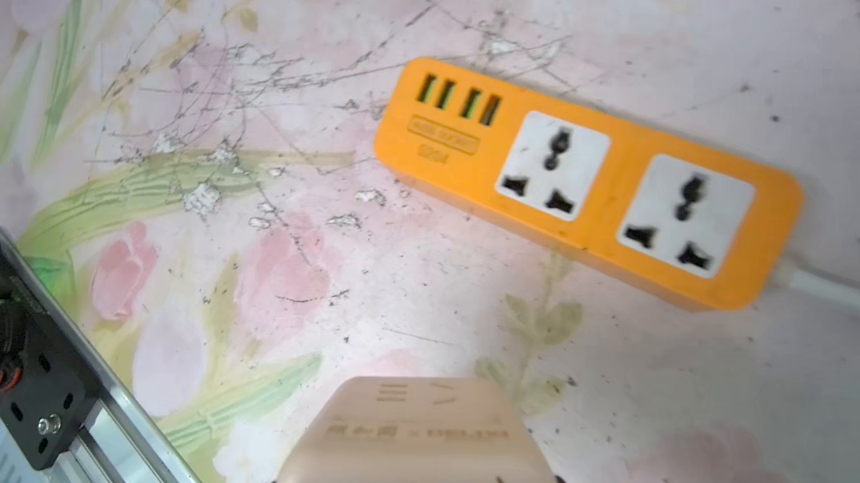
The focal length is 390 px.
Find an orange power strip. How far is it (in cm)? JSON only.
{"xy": [667, 212], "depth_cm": 14.2}
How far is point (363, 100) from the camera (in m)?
0.220
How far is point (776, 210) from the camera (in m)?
0.132
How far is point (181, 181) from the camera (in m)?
0.258
